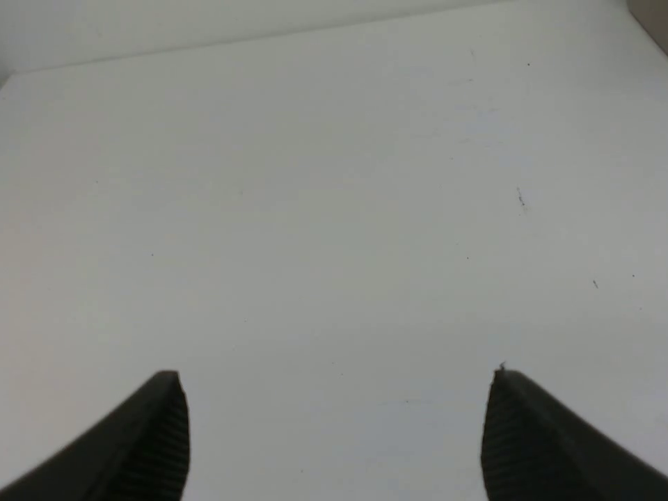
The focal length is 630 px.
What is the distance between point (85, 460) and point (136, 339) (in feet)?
0.818

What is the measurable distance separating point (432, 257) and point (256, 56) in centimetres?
28.9

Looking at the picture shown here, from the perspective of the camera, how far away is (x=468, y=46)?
0.504 metres

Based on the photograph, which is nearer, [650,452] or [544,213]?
[650,452]

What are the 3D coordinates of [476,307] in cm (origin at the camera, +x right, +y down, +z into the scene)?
(7.0, 2.8, 31.0)

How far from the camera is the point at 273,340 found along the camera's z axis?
1.016 feet

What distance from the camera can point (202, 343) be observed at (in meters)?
0.313

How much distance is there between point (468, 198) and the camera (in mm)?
370

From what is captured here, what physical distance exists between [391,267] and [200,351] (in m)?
0.109

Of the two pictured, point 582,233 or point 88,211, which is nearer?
point 582,233

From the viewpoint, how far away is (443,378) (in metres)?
0.282

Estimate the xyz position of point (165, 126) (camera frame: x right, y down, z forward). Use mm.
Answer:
(-127, -93, 474)

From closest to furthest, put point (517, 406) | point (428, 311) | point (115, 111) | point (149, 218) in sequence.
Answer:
1. point (517, 406)
2. point (428, 311)
3. point (149, 218)
4. point (115, 111)

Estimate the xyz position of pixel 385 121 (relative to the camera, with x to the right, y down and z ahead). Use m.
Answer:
(0.036, -0.090, 0.441)

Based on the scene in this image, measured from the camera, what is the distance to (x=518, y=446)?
0.332 ft

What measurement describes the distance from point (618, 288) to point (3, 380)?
0.306 metres

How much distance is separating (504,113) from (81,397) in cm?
31.5

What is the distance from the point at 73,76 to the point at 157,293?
30.7 centimetres

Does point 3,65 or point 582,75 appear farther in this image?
point 3,65

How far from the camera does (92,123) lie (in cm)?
49.3

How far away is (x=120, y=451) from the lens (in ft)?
0.279

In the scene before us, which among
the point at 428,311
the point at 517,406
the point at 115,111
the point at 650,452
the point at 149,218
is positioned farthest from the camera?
the point at 115,111

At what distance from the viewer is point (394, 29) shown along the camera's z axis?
542 millimetres
